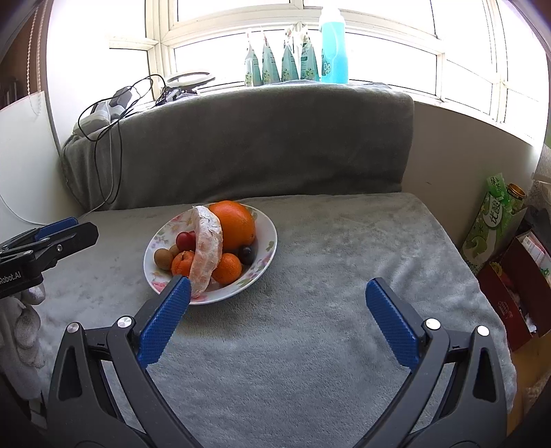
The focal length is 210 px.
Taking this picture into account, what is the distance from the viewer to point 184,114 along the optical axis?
12.30 inches

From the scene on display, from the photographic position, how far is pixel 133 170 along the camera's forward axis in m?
0.369

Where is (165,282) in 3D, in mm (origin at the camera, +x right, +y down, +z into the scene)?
(-133, 77, 221)

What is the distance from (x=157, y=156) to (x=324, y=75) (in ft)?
1.788

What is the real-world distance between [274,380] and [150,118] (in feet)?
1.411

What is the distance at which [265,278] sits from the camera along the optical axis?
24.4 centimetres

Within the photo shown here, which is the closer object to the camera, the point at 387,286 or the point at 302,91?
the point at 387,286

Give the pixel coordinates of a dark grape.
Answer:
(246, 254)

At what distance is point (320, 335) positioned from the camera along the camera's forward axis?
18.0 centimetres

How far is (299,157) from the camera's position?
365 mm

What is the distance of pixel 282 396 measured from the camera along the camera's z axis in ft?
0.437

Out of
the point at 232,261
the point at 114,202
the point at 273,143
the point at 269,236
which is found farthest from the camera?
the point at 114,202

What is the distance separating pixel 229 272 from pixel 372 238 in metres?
0.199

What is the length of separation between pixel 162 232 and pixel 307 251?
211 millimetres

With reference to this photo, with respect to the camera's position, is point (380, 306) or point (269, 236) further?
point (269, 236)

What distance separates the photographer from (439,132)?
32.3 cm

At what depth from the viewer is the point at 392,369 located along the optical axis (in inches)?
5.36

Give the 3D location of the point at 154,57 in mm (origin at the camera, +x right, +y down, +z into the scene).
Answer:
(-631, -830, 726)
